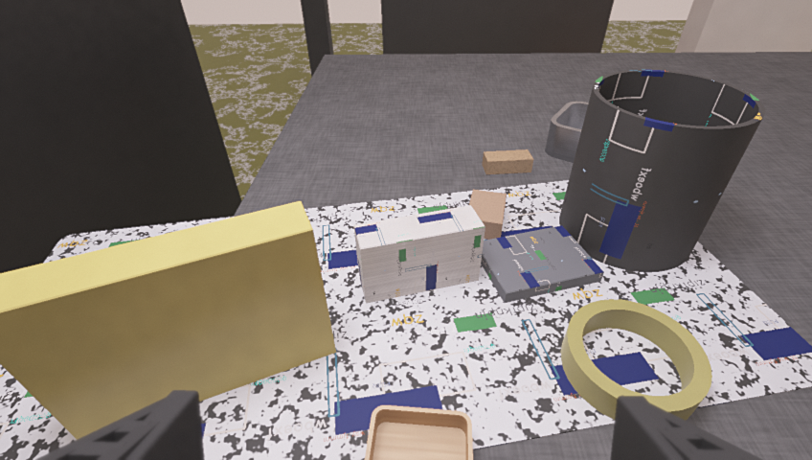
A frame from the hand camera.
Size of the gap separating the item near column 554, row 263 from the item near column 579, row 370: 4 cm
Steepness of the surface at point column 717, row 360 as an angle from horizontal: 0 deg
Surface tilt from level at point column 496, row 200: 0 deg
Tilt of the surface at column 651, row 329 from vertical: 0 deg
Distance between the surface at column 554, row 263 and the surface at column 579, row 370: 12 cm
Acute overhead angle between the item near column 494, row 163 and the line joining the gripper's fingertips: 5 deg
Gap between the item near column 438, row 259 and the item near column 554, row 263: 1 cm
